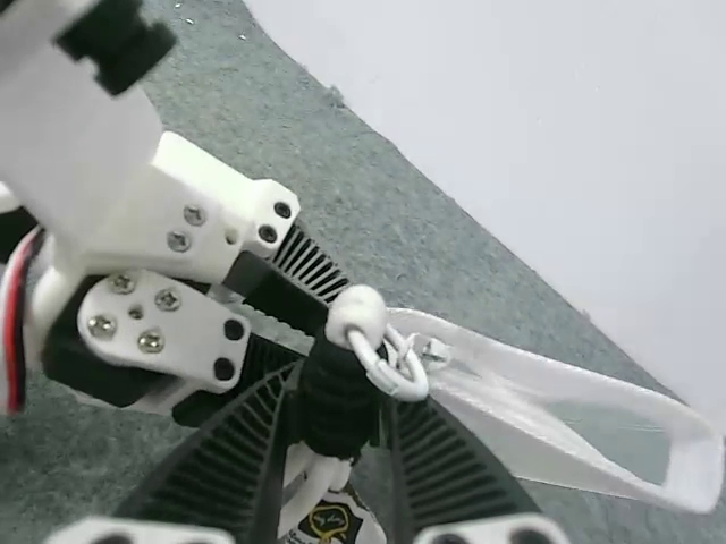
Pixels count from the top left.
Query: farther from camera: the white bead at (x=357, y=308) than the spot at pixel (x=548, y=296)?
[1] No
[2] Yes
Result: [1] No
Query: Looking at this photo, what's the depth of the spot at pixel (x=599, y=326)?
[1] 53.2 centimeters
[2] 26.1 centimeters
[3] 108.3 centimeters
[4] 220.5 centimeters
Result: [1] 53.2 centimeters
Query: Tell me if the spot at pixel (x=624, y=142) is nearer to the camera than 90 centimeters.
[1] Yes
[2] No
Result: [1] Yes
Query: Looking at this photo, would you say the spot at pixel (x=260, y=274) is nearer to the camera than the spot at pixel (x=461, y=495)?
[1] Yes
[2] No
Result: [2] No
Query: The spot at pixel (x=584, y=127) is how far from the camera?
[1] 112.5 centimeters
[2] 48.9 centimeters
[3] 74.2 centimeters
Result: [2] 48.9 centimeters
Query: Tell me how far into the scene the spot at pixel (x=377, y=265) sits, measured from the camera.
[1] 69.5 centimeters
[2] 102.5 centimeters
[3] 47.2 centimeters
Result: [3] 47.2 centimeters
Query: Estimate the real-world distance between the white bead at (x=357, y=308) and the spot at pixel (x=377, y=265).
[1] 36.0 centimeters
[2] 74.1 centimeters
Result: [1] 36.0 centimeters
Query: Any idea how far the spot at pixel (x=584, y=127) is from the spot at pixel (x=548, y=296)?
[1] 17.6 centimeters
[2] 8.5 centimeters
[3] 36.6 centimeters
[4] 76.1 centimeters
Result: [1] 17.6 centimeters
